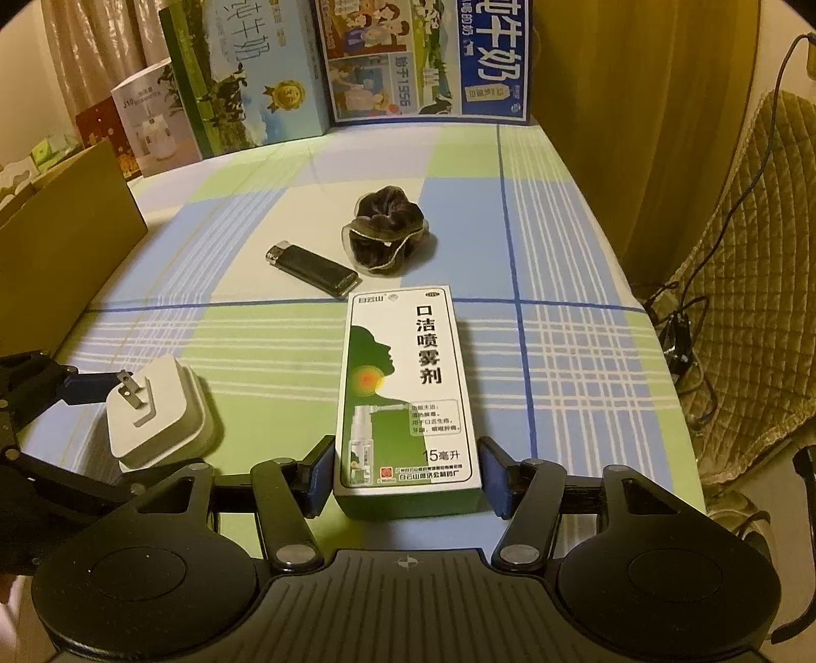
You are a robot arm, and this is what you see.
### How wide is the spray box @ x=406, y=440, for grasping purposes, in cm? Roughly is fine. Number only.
5

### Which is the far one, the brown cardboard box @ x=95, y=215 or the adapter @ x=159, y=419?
brown cardboard box

